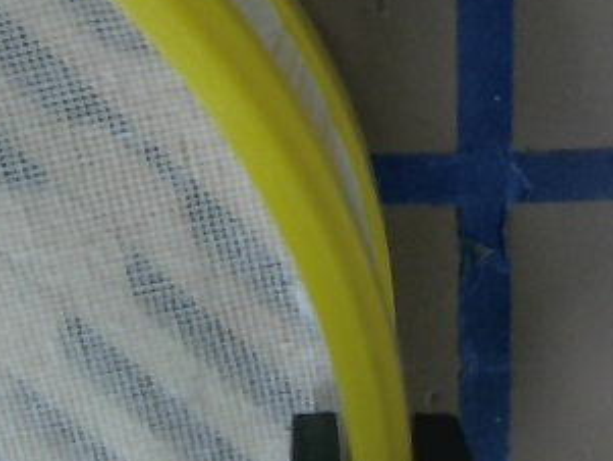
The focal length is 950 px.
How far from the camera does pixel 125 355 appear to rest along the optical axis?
0.16m

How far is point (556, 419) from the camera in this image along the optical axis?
0.19 m

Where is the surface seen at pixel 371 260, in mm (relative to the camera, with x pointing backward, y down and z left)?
(-126, 4, -9)

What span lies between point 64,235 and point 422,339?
2.77 inches

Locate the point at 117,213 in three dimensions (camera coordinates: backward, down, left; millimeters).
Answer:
(-151, -3, 30)

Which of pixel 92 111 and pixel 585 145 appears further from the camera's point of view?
pixel 585 145

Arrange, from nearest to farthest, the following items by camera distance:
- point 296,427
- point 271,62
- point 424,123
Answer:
point 271,62 < point 296,427 < point 424,123

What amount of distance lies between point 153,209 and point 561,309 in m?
0.08

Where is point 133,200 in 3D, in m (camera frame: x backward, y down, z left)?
(-0.150, -0.005, 0.027)

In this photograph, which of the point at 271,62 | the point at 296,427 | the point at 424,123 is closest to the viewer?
the point at 271,62

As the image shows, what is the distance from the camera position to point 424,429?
141 millimetres

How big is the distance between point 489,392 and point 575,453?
0.85 inches

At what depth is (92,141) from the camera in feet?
0.48

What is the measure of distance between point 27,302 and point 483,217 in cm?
8.1

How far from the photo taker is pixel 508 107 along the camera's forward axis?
0.541ft

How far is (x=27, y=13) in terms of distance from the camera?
0.14 metres

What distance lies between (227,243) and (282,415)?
0.101ft

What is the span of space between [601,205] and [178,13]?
0.10 m

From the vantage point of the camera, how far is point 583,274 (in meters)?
0.18

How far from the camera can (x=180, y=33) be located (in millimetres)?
109

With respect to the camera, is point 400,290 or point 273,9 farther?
point 400,290

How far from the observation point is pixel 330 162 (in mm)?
121

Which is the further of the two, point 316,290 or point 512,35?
point 512,35
